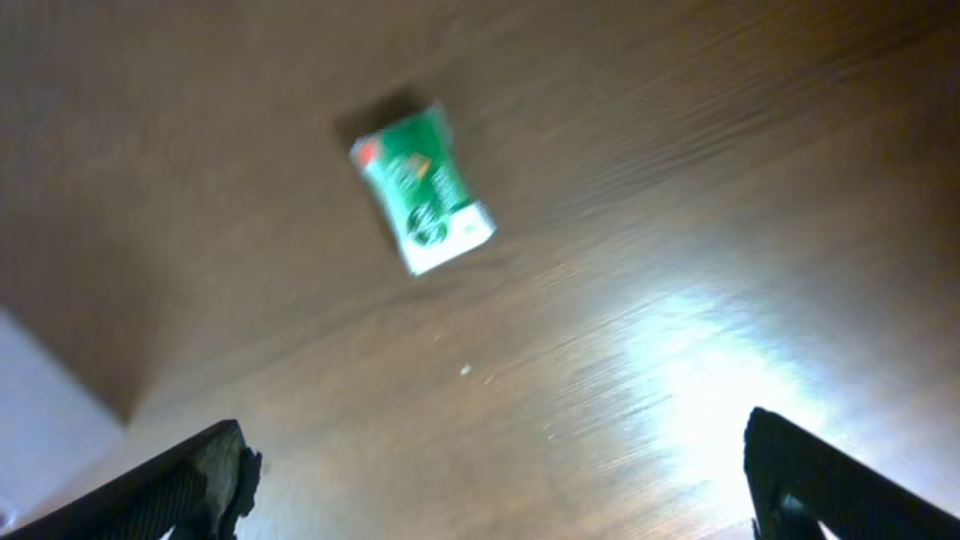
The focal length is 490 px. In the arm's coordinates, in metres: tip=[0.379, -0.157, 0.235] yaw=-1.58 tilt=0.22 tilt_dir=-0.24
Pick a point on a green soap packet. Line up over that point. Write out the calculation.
Green soap packet: at (441, 224)
Where the gripper would land: (459, 250)
Gap right in the image ≈ -0.011 m
Gap up in the image ≈ 0.017 m
Image right, in the arm's axes = (cos(yaw), sin(yaw)) = (cos(-1.58), sin(-1.58)) = (-0.009, -1.000)
Image up, in the arm's axes = (-sin(yaw), cos(yaw)) = (1.000, -0.009)
Move = gap right × image right + gap up × image up = -0.011 × (-0.009, -1.000) + 0.017 × (1.000, -0.009) = (0.017, 0.011) m
Target = tip + move = (0.379, -0.157) + (0.017, 0.011) = (0.396, -0.146) m
Length of the move = √(0.017² + 0.011²) = 0.02025 m
Lined up to begin with (within 0.02 m)? 0.02025 ≥ 0.02, so no
